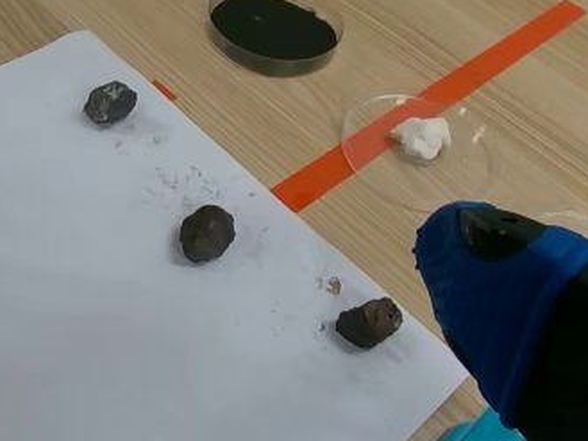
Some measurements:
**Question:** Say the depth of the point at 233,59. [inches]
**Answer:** 17 in.

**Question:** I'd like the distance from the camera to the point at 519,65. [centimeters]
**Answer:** 49 cm.

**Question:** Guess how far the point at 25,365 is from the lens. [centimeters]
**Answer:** 29 cm.

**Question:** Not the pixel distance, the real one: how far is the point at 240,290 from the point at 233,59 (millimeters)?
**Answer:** 168 mm.

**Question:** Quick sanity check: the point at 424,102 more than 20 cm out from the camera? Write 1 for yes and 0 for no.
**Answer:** 1

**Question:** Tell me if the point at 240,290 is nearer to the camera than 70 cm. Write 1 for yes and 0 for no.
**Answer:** 1

